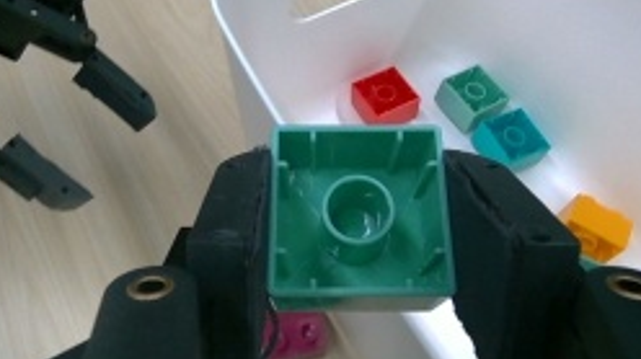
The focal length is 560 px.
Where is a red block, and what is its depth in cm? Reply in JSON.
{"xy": [386, 94], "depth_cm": 35.1}
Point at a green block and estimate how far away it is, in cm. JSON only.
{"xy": [474, 94], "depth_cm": 35.4}
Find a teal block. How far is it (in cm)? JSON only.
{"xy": [510, 138], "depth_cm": 33.8}
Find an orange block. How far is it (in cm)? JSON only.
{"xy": [595, 223], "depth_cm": 29.4}
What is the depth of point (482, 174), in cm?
9.1
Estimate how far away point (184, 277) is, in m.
0.07
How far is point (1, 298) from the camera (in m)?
0.31
